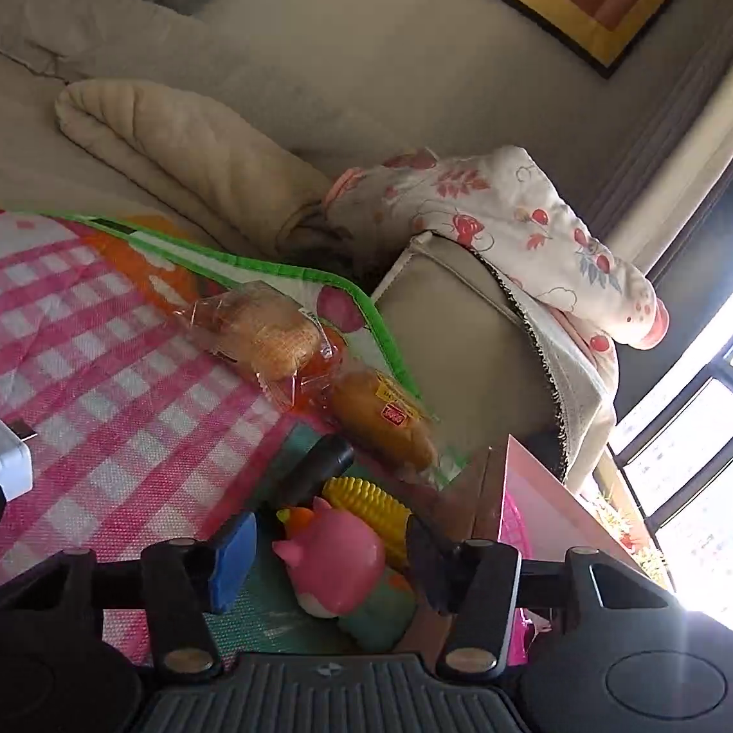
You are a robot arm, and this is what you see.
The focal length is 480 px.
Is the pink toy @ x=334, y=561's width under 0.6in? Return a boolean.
false
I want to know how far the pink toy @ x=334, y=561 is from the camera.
It's about 7.1in away.
